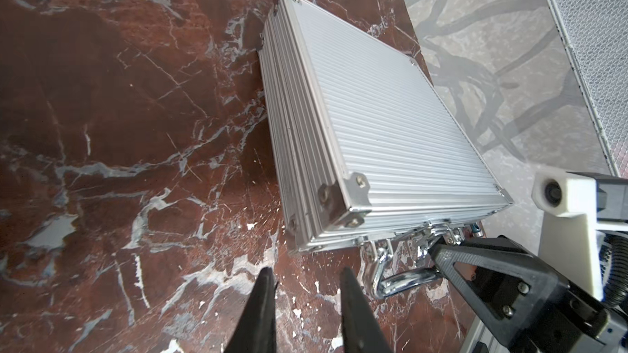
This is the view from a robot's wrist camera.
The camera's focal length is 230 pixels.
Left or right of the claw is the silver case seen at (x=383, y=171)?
right
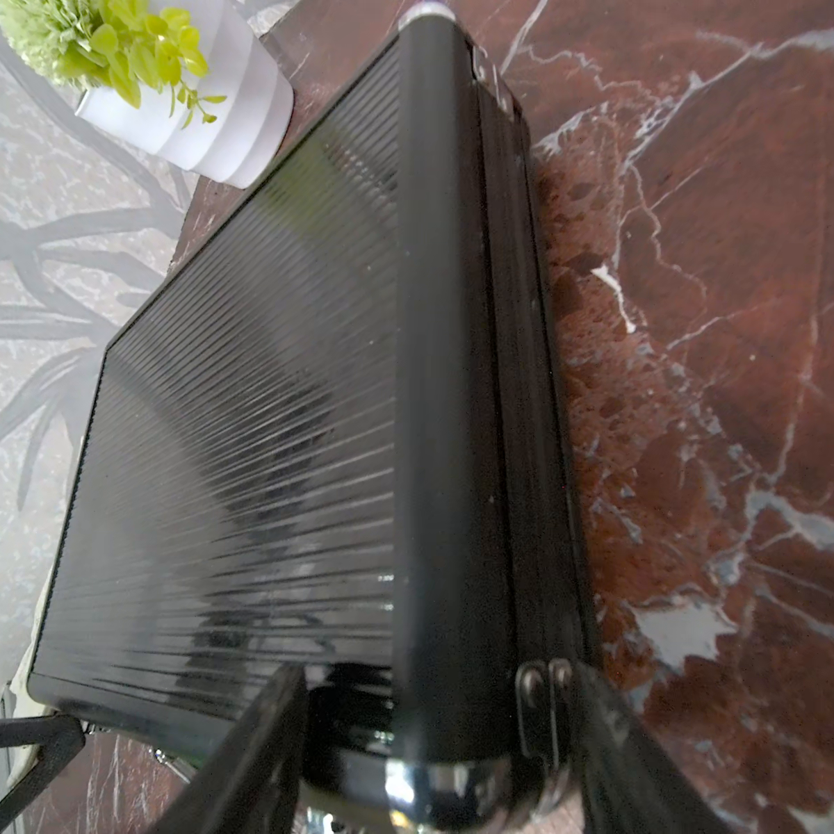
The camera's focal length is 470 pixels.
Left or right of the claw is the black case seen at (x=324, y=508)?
left
